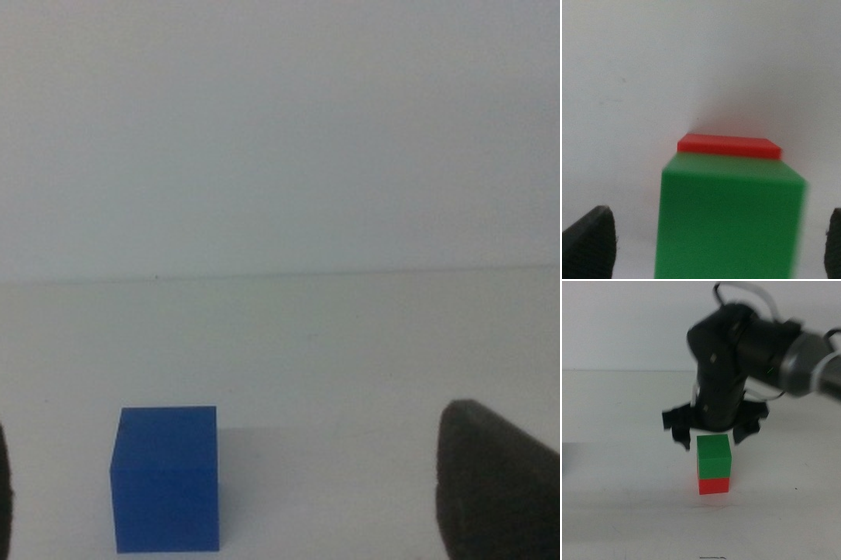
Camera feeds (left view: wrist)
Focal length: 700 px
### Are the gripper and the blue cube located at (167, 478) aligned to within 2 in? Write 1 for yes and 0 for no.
0

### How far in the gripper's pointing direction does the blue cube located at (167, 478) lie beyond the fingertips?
About 6.6 in.

